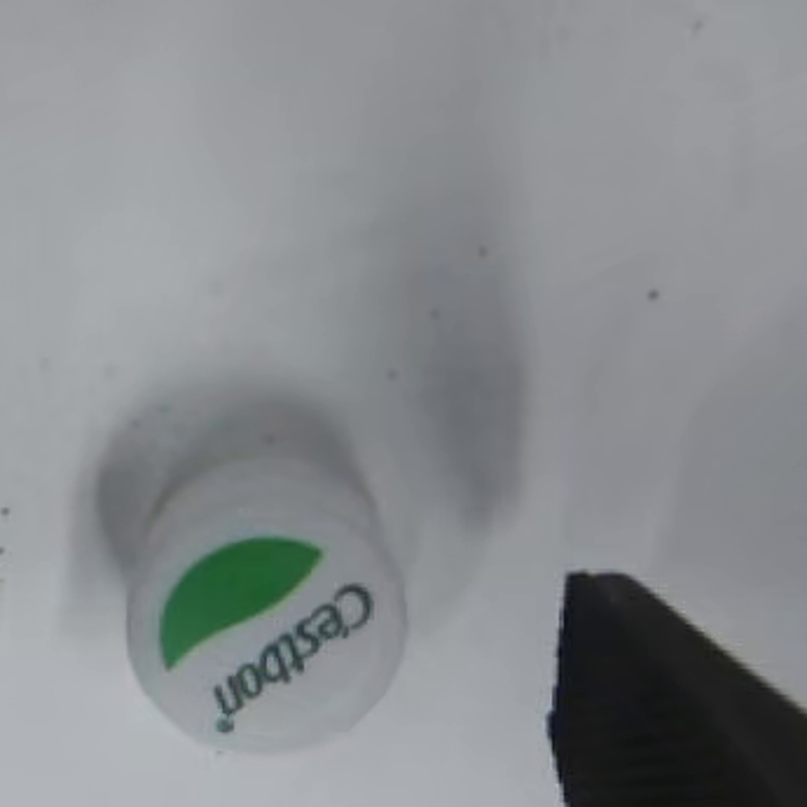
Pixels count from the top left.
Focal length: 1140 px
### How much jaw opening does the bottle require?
About 29 mm

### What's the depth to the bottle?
About 119 mm

